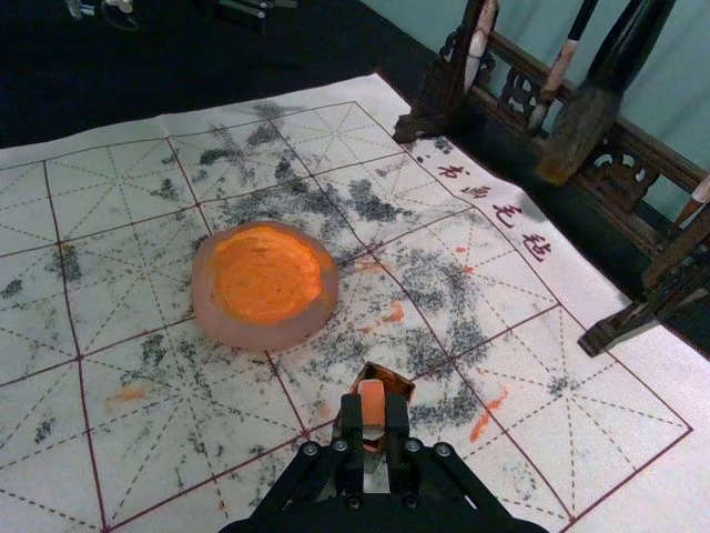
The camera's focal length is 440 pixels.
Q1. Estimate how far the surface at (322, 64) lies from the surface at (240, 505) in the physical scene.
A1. about 47.2 cm

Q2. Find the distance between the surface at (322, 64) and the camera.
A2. about 51.8 cm

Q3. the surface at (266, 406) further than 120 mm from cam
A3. yep

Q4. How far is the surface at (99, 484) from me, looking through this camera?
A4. about 20.9 cm

